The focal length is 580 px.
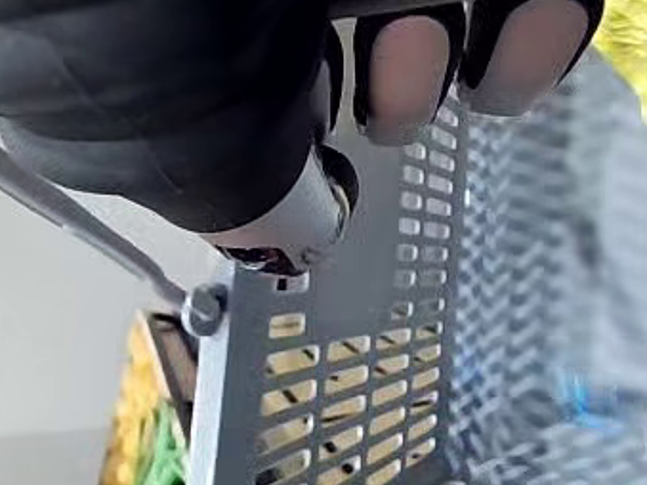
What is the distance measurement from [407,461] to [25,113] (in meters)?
0.293

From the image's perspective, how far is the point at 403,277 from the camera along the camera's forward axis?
12.06 inches

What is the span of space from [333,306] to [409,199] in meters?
0.073

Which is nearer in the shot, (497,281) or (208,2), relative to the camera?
(208,2)

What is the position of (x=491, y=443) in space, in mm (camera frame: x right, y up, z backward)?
(91, -109, -329)

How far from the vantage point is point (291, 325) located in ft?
0.839

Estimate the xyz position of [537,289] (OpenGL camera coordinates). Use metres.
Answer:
(0.115, -0.024, -0.322)

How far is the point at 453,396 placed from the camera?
1.114 feet

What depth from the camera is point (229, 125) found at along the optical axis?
66 mm

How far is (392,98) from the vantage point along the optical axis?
101mm

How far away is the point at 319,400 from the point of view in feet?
0.869

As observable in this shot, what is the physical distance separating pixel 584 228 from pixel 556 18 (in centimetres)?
24.4

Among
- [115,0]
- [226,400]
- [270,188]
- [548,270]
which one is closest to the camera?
[115,0]

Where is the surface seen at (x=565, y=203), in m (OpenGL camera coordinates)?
(0.128, 0.022, -0.314)

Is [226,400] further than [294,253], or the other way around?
[226,400]

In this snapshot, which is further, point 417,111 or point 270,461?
point 270,461

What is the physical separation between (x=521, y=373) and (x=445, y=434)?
5.5cm

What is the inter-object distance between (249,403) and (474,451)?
0.517 feet

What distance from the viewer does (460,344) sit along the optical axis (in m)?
0.338

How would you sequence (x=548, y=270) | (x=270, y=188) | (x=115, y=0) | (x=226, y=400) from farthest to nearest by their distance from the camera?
(x=548, y=270), (x=226, y=400), (x=270, y=188), (x=115, y=0)

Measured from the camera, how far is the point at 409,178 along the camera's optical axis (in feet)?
0.975

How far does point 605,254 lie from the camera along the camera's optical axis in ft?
1.004

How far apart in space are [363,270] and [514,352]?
4.23 inches
